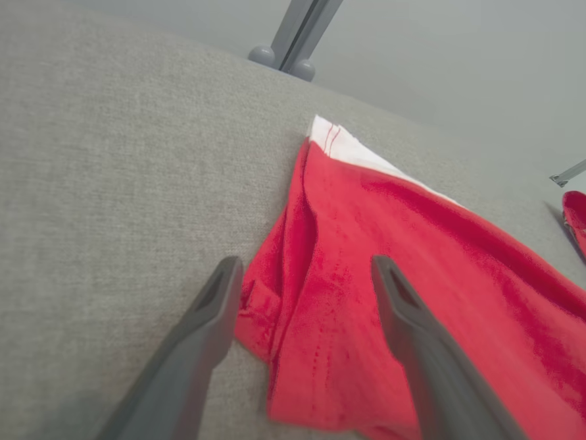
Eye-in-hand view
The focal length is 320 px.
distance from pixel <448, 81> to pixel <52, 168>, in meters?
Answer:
0.523 m
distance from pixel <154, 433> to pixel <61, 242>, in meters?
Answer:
0.078 m
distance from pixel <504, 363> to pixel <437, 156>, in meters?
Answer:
0.187 m
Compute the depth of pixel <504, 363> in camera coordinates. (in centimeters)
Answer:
14.1 cm
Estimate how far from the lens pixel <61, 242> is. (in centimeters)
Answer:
10.7 cm
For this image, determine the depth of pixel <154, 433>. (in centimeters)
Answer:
5.6 cm
